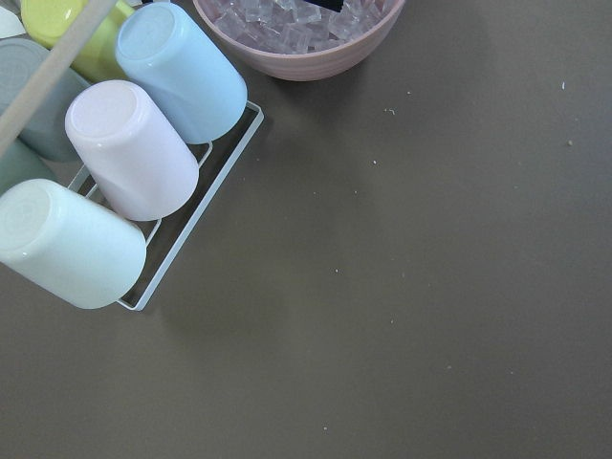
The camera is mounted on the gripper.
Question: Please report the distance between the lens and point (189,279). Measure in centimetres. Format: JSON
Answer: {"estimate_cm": 42.4}

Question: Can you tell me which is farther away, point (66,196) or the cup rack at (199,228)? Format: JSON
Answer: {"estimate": "cup rack at (199,228)"}

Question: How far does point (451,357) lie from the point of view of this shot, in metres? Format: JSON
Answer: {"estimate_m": 0.382}

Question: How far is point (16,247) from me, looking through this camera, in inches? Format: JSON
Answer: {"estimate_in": 10.6}

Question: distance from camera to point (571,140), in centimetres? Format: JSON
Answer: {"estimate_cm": 41.5}

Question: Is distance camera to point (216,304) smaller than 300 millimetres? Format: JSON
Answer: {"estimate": false}

